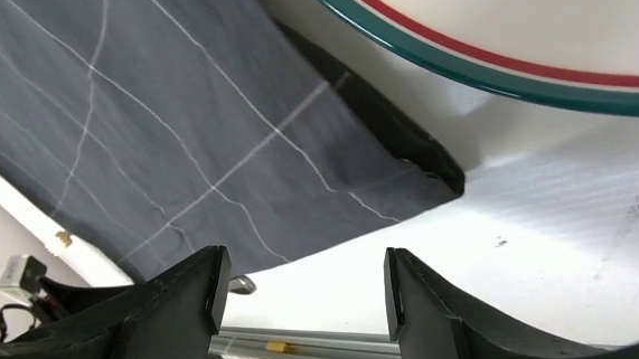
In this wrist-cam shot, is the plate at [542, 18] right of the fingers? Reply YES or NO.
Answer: YES
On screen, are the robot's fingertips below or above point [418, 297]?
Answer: above
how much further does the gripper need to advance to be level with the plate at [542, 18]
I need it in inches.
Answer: 0.4
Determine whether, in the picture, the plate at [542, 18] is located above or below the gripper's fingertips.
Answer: above
